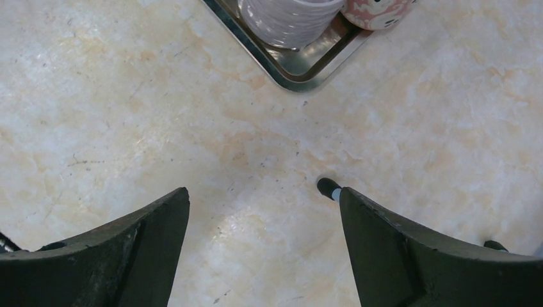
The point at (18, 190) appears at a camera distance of 257 millimeters.
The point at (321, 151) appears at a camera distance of 316 millimeters.
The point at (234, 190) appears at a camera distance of 299 millimeters.
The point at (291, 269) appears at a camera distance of 317 millimeters.
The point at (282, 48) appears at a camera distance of 300 millimeters.
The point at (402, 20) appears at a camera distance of 328 millimeters.
